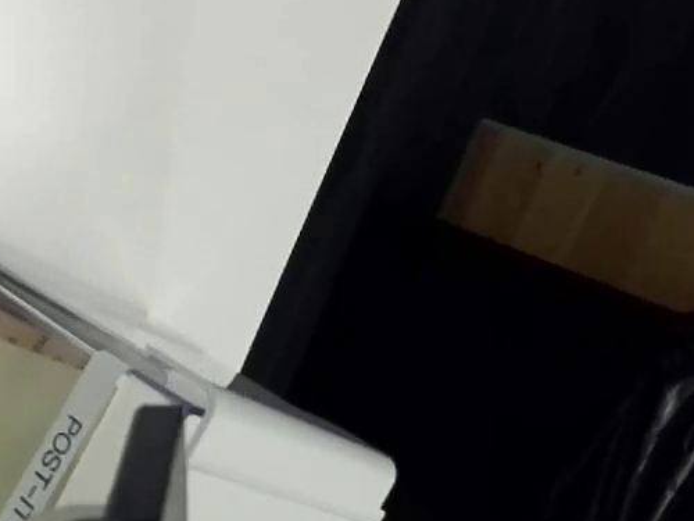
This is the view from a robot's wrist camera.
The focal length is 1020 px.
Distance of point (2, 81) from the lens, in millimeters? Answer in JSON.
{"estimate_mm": 332}
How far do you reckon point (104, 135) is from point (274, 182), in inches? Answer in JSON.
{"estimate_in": 4.1}
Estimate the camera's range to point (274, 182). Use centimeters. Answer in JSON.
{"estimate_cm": 46.0}
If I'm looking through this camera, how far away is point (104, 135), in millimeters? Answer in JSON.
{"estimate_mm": 375}
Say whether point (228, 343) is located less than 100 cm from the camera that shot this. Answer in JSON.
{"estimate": true}
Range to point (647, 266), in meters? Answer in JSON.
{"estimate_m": 1.737}
